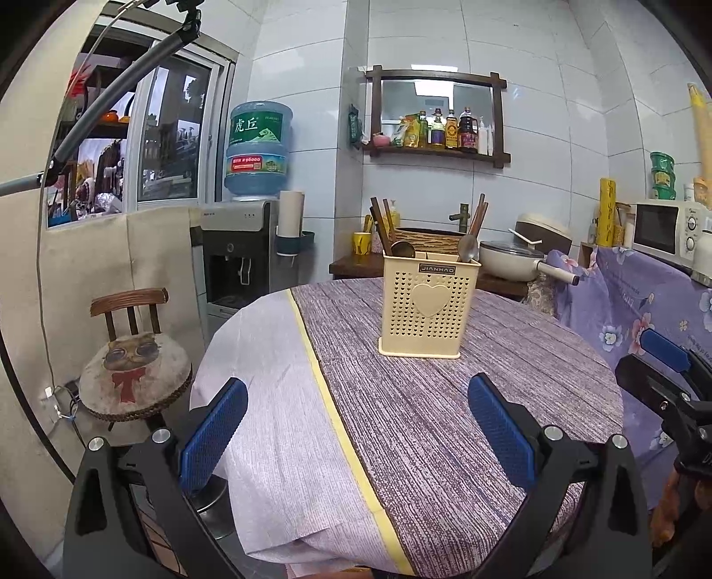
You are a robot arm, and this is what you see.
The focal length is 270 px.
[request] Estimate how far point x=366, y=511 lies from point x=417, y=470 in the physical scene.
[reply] Somewhere around 64 mm.
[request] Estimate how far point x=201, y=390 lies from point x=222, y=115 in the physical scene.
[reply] Somewhere around 1190 mm.
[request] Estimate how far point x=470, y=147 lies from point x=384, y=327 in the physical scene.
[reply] Somewhere around 1134 mm.
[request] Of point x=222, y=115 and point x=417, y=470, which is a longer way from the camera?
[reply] point x=222, y=115
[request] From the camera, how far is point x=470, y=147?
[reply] The camera is 1078 mm from point x=470, y=147.
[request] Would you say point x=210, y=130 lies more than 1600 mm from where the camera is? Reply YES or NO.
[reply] NO.
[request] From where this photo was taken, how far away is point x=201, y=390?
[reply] 297 mm or so.
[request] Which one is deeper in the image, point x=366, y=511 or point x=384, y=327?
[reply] Point x=384, y=327 lies farther out.
